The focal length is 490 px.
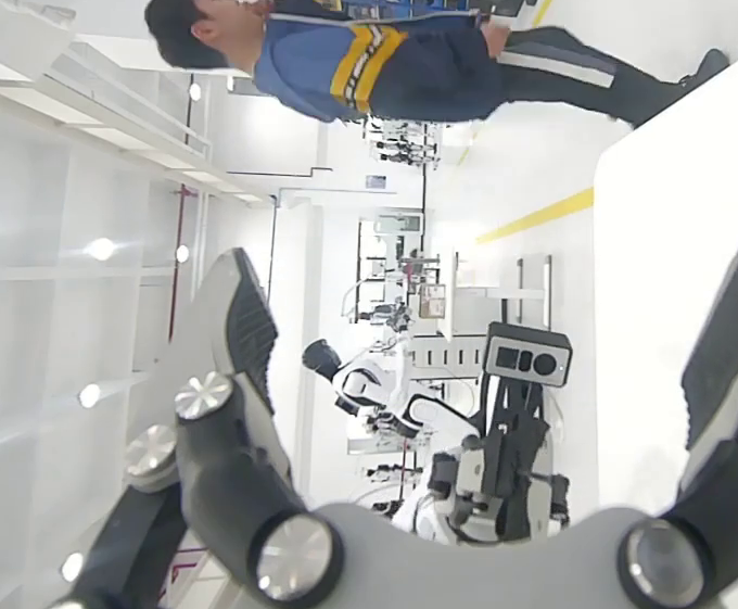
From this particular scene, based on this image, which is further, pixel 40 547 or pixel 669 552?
pixel 40 547

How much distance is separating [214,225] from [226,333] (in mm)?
7975

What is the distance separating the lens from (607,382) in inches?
24.20

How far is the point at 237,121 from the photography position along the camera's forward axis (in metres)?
6.961

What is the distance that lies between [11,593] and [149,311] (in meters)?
2.892

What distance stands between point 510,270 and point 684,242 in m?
3.366

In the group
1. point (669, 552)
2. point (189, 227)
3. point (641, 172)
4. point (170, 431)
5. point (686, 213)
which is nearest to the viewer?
point (669, 552)

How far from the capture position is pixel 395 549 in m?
0.069

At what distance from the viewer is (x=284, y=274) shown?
7226 mm

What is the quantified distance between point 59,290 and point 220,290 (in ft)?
21.478

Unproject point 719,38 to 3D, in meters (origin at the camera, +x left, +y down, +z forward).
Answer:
(-1.026, -0.779, 1.126)

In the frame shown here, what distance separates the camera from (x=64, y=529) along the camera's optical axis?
20.129 ft

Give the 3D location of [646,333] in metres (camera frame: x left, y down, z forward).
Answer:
(-0.315, 0.036, 0.508)

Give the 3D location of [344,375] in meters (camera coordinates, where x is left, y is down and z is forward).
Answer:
(0.103, 0.387, 3.098)

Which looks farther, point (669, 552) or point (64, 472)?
point (64, 472)

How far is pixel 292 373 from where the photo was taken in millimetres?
7032

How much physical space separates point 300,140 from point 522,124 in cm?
424.5

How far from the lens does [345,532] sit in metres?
0.072

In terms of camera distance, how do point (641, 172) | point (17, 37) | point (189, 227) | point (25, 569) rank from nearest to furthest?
point (641, 172), point (17, 37), point (25, 569), point (189, 227)

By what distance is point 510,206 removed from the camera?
11.932ft

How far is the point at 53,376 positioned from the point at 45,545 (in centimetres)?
154.8

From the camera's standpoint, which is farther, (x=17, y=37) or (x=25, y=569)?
(x=25, y=569)

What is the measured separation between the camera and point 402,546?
69mm
